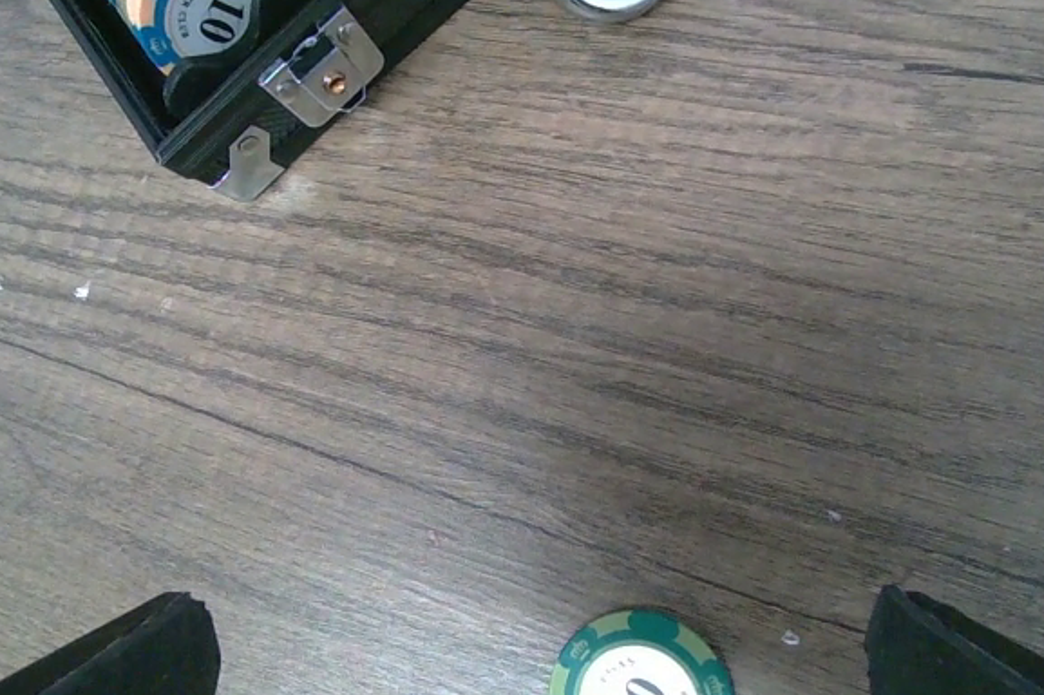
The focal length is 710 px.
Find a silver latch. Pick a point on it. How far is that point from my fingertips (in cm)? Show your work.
Where the fingertips would meet: pixel (540, 636), depth ≈ 9.5 cm
Silver latch: pixel (328, 73), depth ≈ 16.8 cm
Ahead = object depth - fingertip depth = 16.8 - 9.5 = 7.3 cm
Right of the fingertips ≈ -4.9 cm
Down from the fingertips ≈ -10.8 cm
Distance = sqrt(ahead^2 + right^2 + down^2) = sqrt(7.3^2 + (-4.9)^2 + (-10.8)^2) = 13.9 cm
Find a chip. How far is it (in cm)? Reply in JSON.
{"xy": [637, 690], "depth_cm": 15.2}
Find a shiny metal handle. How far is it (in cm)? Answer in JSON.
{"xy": [607, 2], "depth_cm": 16.6}
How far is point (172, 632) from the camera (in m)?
0.088
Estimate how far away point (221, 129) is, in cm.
16.9
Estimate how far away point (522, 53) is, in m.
0.183
